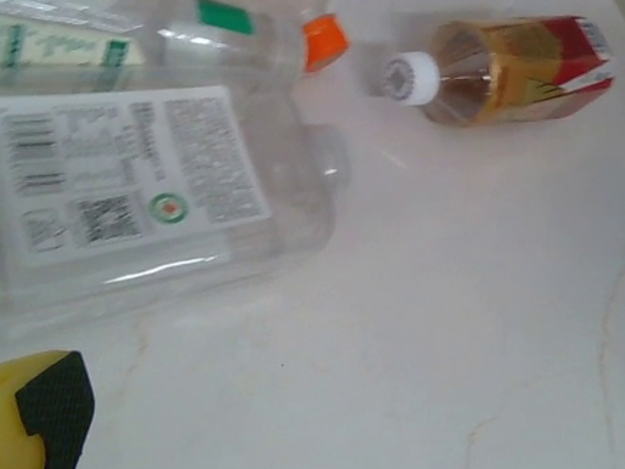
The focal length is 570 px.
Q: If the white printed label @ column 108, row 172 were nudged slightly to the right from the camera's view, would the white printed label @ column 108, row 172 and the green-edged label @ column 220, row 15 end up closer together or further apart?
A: Closer together
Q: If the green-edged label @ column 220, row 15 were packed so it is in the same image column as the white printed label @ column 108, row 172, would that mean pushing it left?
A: Yes
